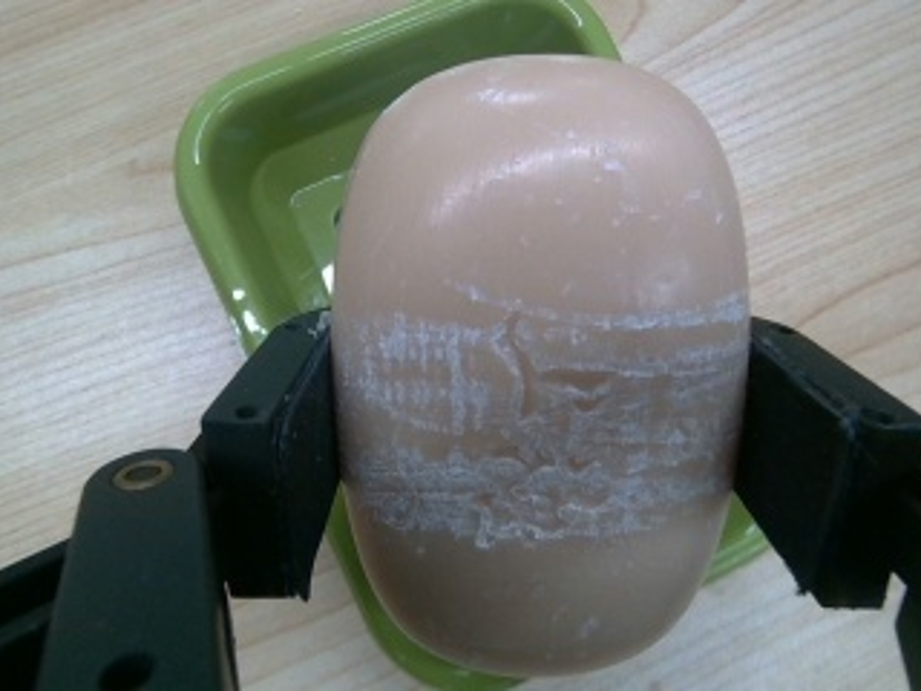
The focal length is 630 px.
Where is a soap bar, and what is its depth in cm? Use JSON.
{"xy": [539, 315], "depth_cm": 6.5}
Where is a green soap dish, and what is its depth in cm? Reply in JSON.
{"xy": [280, 119], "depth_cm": 12.5}
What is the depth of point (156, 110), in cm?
15.2
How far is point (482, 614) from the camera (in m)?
0.078
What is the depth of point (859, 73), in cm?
16.9
